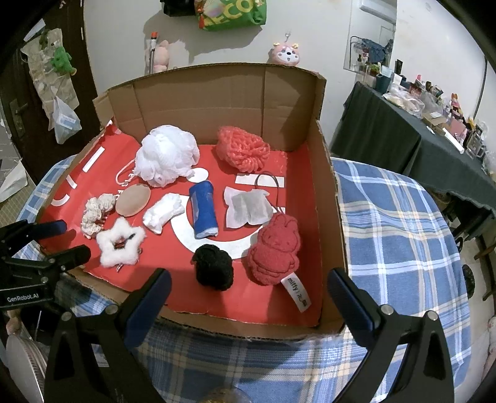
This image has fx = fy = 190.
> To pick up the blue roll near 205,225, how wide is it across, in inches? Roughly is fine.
about 1 inch
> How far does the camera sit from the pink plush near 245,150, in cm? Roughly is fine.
about 23 centimeters
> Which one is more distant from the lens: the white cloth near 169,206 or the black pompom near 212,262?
the white cloth
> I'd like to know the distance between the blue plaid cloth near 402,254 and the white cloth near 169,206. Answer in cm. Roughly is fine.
about 28 centimeters
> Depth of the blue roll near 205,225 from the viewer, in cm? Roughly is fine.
about 19 centimeters
